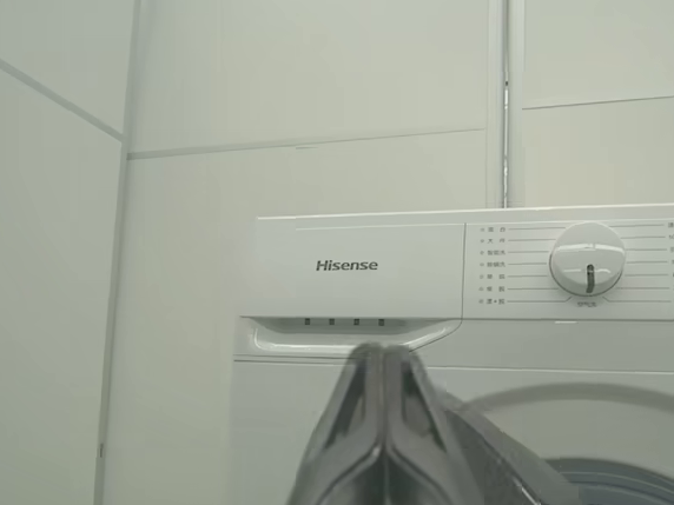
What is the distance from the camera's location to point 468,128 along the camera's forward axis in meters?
0.84

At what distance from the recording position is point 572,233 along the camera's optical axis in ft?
1.19

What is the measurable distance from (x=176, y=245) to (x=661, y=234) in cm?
76.8

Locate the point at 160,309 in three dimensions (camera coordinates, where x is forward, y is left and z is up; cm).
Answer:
(96.8, 28.5, -9.5)

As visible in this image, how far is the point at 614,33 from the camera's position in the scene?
781mm

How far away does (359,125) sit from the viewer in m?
0.88

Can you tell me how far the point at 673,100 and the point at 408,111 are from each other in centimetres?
36.2

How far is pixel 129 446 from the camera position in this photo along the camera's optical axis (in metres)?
0.98

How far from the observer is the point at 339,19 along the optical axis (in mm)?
843

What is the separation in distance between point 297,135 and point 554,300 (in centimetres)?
62.0

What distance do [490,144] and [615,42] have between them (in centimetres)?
21.7

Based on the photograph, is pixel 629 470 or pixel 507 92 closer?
pixel 629 470

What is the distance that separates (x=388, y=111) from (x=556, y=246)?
21.52 inches

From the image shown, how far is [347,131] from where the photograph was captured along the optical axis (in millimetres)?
885

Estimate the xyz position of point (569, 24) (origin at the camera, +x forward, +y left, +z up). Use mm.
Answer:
(800, -330, 322)

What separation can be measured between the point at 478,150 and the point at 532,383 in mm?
531

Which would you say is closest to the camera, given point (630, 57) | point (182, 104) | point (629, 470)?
point (629, 470)

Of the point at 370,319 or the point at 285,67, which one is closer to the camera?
the point at 370,319

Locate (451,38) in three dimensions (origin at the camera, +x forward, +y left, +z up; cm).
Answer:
(81.8, -16.5, 30.4)

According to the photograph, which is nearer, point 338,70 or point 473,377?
point 473,377

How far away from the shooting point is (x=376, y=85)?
83.6 centimetres

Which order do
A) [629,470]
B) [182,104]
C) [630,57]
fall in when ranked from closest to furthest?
[629,470], [630,57], [182,104]

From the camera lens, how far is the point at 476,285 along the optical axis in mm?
368
